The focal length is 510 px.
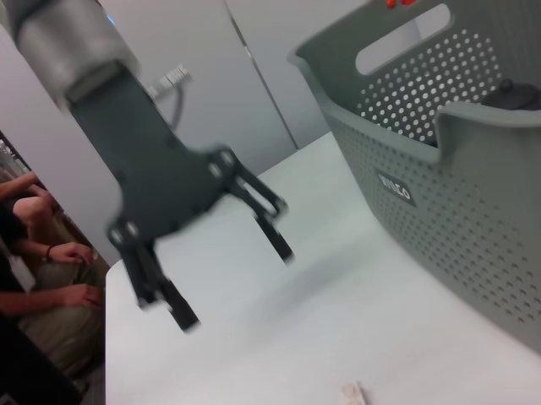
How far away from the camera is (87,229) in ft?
2.930

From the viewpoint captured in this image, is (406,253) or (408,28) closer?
(406,253)

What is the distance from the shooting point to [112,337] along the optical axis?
597 millimetres

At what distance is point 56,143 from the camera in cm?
82.0

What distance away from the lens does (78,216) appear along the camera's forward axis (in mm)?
880

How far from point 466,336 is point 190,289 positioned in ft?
1.080

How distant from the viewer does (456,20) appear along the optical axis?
538mm

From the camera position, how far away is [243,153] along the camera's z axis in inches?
34.12

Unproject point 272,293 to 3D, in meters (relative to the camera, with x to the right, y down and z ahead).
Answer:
(-0.003, 0.089, 0.521)

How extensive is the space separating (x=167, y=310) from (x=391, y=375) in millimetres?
297

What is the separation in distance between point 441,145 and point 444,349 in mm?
178

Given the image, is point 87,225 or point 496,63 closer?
point 496,63

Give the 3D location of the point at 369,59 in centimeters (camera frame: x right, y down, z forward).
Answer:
(15.4, -24.0, 84.3)

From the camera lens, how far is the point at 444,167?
0.933 feet

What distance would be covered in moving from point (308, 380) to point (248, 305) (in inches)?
5.26

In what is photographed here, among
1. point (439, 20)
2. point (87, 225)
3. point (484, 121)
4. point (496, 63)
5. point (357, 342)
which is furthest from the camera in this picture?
point (87, 225)

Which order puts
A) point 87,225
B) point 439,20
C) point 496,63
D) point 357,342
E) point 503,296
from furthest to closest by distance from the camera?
point 87,225 → point 439,20 → point 496,63 → point 357,342 → point 503,296

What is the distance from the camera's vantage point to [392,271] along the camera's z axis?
0.464 m

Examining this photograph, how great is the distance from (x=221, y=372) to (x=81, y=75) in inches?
10.96

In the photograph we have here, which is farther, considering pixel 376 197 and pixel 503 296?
pixel 376 197

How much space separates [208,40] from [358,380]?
0.576 metres

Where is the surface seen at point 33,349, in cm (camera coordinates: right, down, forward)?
(-30.7, 18.3, 65.4)

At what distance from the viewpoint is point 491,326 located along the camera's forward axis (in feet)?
1.209
